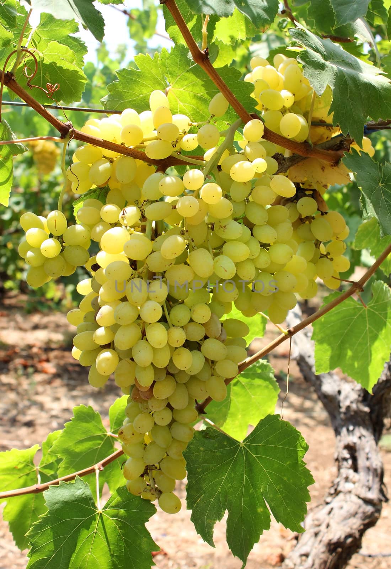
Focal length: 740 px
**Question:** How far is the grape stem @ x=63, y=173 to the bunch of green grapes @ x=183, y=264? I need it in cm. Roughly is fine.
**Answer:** 13 centimeters

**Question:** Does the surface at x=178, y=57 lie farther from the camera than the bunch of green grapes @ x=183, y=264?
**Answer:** Yes

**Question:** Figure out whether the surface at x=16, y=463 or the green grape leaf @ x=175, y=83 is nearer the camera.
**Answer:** The green grape leaf @ x=175, y=83

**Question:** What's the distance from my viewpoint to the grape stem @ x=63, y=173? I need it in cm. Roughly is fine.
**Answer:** 60 centimeters

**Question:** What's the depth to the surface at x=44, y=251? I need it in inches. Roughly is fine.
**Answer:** 23 inches

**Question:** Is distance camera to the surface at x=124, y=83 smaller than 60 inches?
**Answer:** Yes

